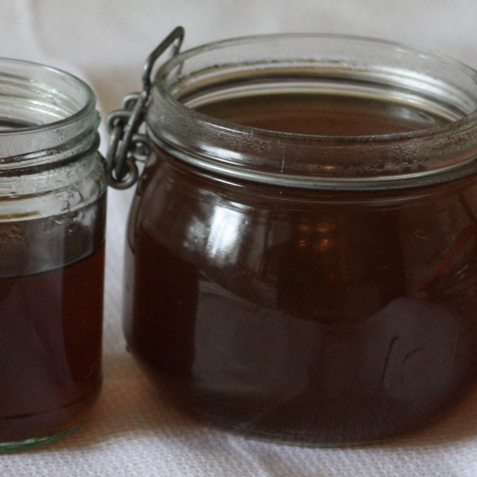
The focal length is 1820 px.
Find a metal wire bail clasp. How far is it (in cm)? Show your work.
Pixel: (132, 121)
Opposite edges: (112, 185), (178, 27)
Size in the image = sqrt((178 - 112)^2 + (185 - 27)^2) = 171 px
Actual size ≈ 5.1 cm
Depth = focal length * actual size / size in the image = 1820 * 5.1 / 171 = 54.3 cm
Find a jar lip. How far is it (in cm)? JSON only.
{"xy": [336, 141], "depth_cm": 48.3}
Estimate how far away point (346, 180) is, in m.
0.485
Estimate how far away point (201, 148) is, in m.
0.502
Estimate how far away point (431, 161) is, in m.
0.490
